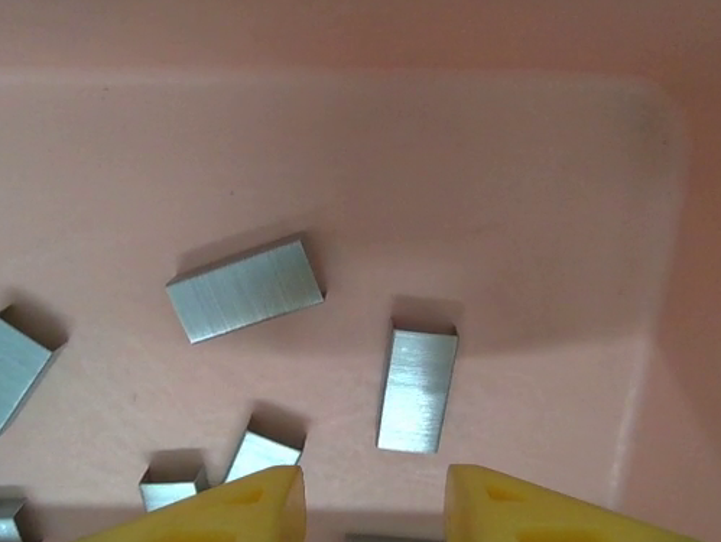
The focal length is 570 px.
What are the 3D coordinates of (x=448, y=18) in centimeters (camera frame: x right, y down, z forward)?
(1.0, -3.0, 6.8)

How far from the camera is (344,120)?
3.84 inches

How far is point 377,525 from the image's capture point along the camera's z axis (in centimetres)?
12.6

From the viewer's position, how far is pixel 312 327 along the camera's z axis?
0.111 metres

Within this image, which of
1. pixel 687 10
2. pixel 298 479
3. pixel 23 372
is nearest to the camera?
pixel 687 10

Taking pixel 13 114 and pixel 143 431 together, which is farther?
pixel 143 431

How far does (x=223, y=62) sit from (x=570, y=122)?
5.8 centimetres

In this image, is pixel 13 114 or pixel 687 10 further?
pixel 13 114

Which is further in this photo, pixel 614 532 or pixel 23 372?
pixel 23 372

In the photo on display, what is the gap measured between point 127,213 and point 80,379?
3.8 centimetres

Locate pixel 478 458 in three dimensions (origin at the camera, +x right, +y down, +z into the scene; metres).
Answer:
(0.025, 0.040, 0.120)

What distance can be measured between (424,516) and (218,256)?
0.073m

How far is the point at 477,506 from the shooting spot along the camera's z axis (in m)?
0.073

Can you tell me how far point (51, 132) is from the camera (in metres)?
0.099

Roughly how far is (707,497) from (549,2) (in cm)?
8.7

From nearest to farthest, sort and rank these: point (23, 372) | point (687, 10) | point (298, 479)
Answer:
point (687, 10)
point (298, 479)
point (23, 372)

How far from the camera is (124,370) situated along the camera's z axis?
0.115 m

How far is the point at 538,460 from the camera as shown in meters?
0.119

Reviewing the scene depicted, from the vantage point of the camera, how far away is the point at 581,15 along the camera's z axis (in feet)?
0.215

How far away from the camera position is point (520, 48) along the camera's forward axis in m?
0.081

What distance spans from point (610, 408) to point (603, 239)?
0.036m

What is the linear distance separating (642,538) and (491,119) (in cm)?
6.6

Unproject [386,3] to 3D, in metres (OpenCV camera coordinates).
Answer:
(0.003, -0.029, 0.062)
